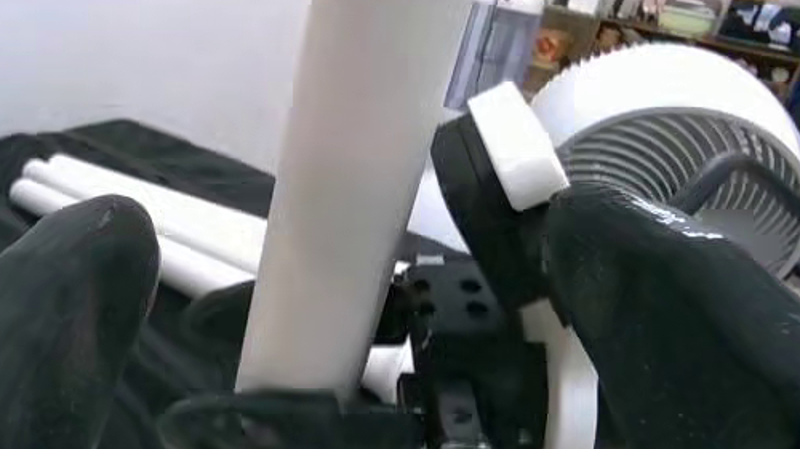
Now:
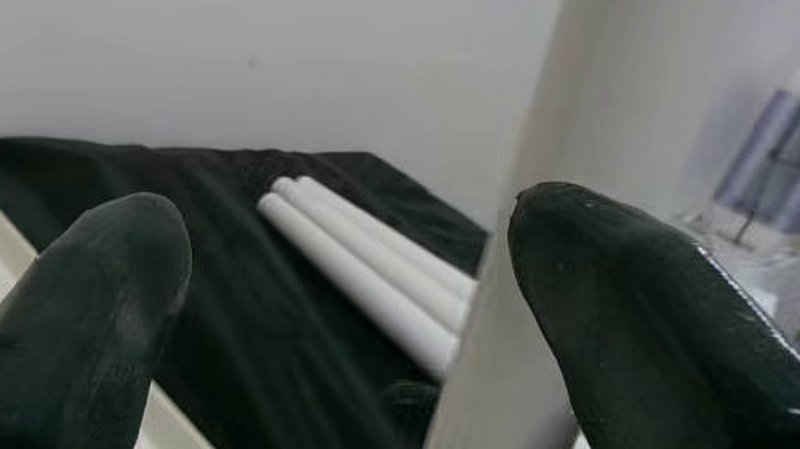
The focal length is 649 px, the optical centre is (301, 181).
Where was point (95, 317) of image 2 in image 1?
on the gripper
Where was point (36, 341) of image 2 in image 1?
on the gripper
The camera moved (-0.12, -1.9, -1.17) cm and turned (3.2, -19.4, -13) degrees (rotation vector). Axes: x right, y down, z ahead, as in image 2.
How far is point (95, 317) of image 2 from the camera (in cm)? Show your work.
Match in image 1: it moves with the camera, so can't triangulate
Depth by eye ≈ 6.6 cm
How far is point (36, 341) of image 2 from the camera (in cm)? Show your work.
Match in image 1: it moves with the camera, so can't triangulate
Depth by eye ≈ 6.2 cm
